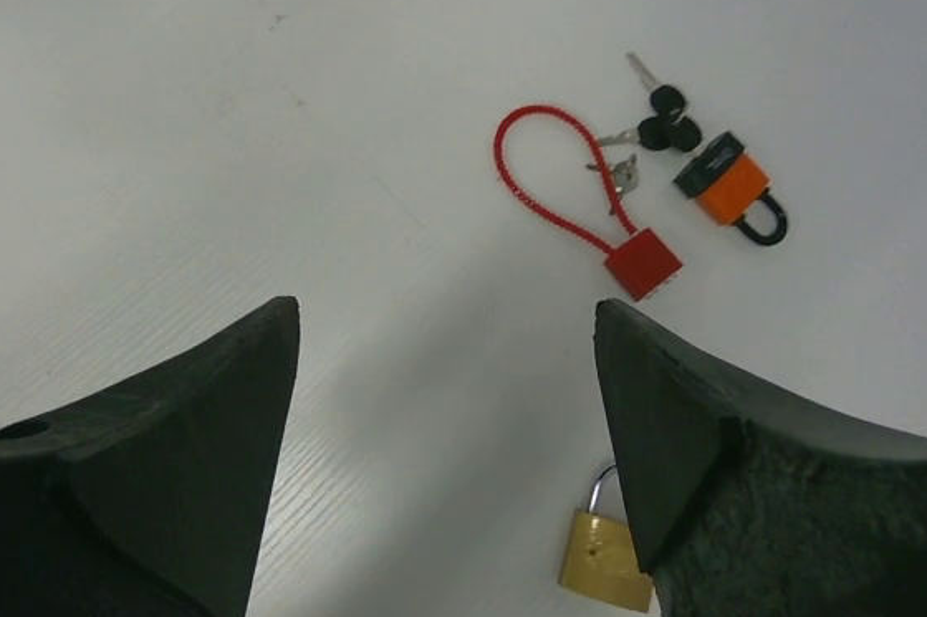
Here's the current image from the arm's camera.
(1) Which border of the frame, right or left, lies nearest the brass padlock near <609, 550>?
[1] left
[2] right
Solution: 2
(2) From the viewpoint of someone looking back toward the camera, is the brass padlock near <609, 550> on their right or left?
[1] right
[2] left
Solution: 2
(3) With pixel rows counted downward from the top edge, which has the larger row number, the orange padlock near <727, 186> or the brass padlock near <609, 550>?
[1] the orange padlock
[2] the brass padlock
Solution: 2
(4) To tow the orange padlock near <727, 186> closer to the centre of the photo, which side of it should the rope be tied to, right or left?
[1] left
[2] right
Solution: 1
